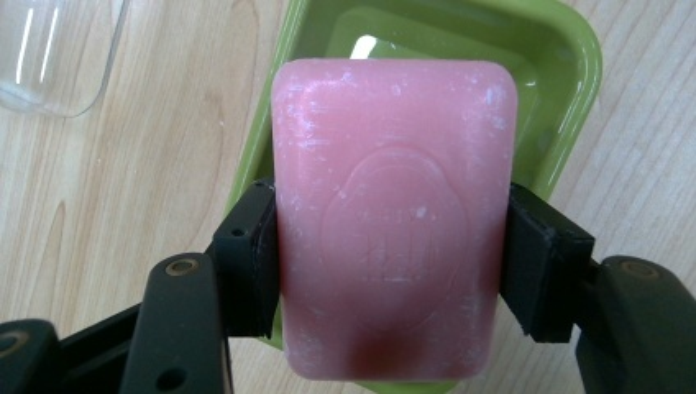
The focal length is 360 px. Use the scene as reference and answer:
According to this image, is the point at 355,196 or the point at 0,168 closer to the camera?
the point at 355,196

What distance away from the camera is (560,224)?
69mm

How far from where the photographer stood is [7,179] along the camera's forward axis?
17.2 centimetres

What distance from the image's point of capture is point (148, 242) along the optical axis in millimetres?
163

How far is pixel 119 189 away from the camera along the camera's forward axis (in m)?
0.162

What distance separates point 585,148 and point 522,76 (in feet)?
0.131

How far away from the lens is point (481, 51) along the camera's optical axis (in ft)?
0.383

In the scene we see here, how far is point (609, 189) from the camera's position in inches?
5.09

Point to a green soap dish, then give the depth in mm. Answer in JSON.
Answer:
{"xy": [567, 99], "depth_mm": 98}

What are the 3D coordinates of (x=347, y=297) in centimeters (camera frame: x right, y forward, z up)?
(0.0, 7.1, -2.0)

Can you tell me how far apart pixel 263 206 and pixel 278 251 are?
10 millimetres

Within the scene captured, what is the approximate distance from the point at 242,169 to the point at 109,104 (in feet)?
0.307

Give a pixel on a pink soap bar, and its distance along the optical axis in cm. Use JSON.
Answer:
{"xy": [393, 247], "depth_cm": 6.8}

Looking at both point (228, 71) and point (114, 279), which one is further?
point (114, 279)

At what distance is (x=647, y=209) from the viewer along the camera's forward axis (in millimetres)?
128

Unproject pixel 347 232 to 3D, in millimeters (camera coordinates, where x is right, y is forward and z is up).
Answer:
(0, 67, -7)

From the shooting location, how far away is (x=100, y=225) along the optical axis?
16.6 cm

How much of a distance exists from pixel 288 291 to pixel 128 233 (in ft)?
0.417
